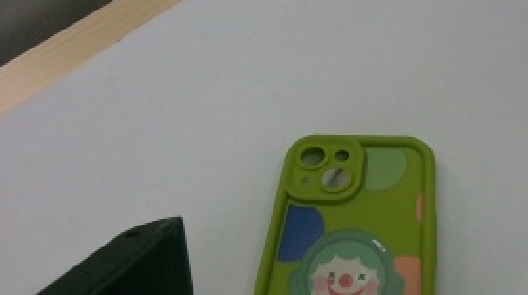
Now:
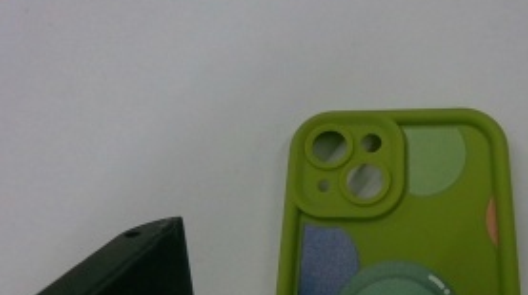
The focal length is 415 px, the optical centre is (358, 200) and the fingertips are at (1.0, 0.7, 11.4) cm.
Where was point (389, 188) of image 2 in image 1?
[351, 183]
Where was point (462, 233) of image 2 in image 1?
[398, 214]
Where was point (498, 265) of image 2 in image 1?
[421, 235]
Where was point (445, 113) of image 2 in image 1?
[394, 139]
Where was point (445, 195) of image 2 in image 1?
[389, 190]
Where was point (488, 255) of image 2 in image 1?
[415, 229]
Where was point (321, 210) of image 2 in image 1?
[302, 194]
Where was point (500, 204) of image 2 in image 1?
[426, 197]
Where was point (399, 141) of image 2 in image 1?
[361, 155]
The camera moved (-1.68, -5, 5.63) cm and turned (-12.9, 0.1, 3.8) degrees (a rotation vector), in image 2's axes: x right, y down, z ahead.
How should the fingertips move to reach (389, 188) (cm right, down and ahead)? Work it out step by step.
Same point in image 1: (351, 183)
Lens distortion: small
Without the rotation = (351, 183) rotated by (12.9, -0.1, -3.8) degrees = (346, 88)
Shift in y = 88 - 188 = -100 px
Pixels from centre = 88 - 200 = -112 px
Depth = (focal length × move down - pixels from centre × move ahead) / shift = (415 × (-5) - (-112) × 5.63) / (-100) = (-2075 - (-630.56)) / (-100) = -1444.44 / (-100) = 14.4 cm
Right of the camera = (x - centre x) × depth / focal length = (389 - 358) × 14.4 / 415 = 1.1 cm
Down from the camera = (y - centre y) × depth / focal length = (188 - 200) × 14.4 / 415 = -0.4 cm
Offset = (right, down, depth) - fingertips = (1.1, -0.4, 14.4) - (1.0, 0.7, 11.4) = (0.1, -1.1, 3.0) cm
Between the fingers? no
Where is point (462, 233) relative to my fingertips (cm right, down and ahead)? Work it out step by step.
Same point in image 1: (398, 214)
Lens distortion: small
Without the rotation = (398, 214) rotated by (12.9, -0.1, -3.8) degrees = (396, 117)
Shift in y = 117 - 233 = -116 px
Pixels from centre = 117 - 200 = -83 px
Depth = (focal length × move down - pixels from centre × move ahead) / shift = (415 × (-5) - (-83) × 5.63) / (-116) = (-2075 - (-467.29)) / (-116) = -1607.71 / (-116) = 13.9 cm
Right of the camera = (x - centre x) × depth / focal length = (462 - 358) × 13.9 / 415 = 3.5 cm
Down from the camera = (y - centre y) × depth / focal length = (233 - 200) × 13.9 / 415 = 1.1 cm
Offset = (right, down, depth) - fingertips = (3.5, 1.1, 13.9) - (1.0, 0.7, 11.4) = (2.5, 0.4, 2.5) cm
Between the fingers? no
